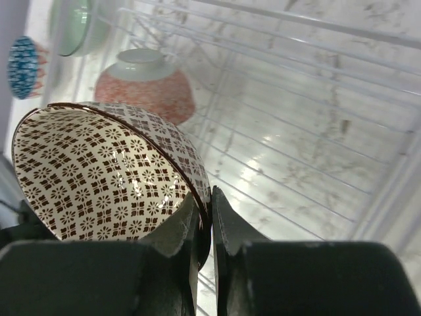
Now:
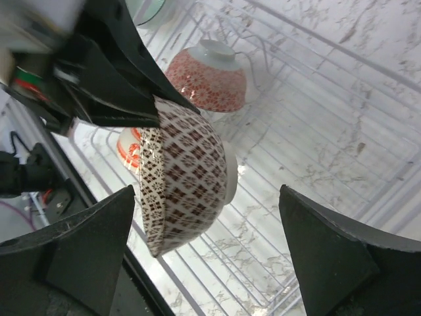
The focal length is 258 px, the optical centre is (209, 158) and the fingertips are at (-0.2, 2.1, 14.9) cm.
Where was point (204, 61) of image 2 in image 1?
[126, 77]
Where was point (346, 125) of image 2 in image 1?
[320, 104]
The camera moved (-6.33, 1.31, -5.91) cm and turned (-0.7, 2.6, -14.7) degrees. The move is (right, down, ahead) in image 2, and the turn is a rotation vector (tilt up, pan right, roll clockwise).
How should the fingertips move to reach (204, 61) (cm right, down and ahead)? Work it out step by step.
Match in image 1: (126, 77)
Lens distortion: small
Corrected for the turn = (126, 77) rotated by (0.7, -2.6, 14.7) degrees = (137, 52)
Parallax in x = 137 - 204 = -67 px
Pixels from centre = 137 - 209 = -72 px
Depth = (focal length * move right - pixels from centre * move ahead) / parallax = (258 * (-6.33) - (-72) * (-5.91)) / (-67) = (-1633.14 - 425.52) / (-67) = -2058.66 / (-67) = 30.7 cm
Right of the camera = (x - centre x) * depth / focal length = (204 - 209) * 30.7 / 258 = -0.6 cm
Down from the camera = (y - centre y) * depth / focal length = (61 - 158) * 30.7 / 258 = -11.5 cm
From the fingertips = (right, down, depth) - fingertips = (-0.6, -11.5, 30.7) - (-0.2, 2.1, 14.9) = (-0.4, -13.6, 15.8) cm
Would the fingertips close on that exact spot? no
